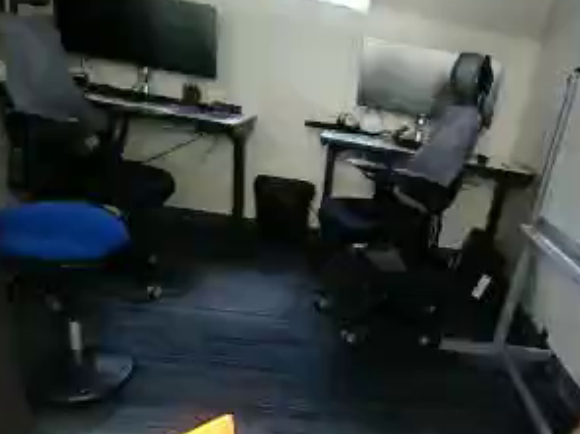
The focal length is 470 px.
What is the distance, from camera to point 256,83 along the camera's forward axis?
10.528ft

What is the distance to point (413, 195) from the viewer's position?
6.869 ft

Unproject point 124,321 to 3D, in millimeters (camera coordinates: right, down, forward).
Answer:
(-678, 448, 2121)

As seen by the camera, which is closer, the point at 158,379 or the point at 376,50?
the point at 158,379

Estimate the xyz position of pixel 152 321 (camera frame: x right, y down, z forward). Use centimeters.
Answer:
(-57.7, 45.5, 213.9)

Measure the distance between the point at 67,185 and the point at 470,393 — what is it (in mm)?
1799

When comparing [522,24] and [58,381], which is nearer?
[58,381]

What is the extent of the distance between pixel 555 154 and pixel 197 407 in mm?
1577

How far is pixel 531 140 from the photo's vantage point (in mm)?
2774

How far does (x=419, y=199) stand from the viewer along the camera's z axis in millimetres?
2048

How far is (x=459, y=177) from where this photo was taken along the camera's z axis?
199.2 centimetres

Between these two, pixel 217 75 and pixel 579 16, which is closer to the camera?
pixel 579 16

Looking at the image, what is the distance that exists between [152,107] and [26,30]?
676 mm

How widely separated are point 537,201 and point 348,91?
5.447ft

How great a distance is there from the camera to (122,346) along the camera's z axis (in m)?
1.926

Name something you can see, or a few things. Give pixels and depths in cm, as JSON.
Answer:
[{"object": "bin", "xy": [282, 207], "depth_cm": 312.2}, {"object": "blue stool", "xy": [61, 234], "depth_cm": 145.8}]

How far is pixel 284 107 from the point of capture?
3.217 meters

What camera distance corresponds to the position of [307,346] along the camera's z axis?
200.5 centimetres
